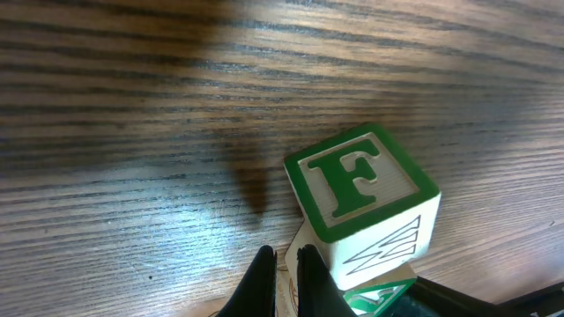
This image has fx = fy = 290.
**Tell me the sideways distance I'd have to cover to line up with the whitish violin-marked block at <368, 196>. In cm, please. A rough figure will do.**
2 centimeters right

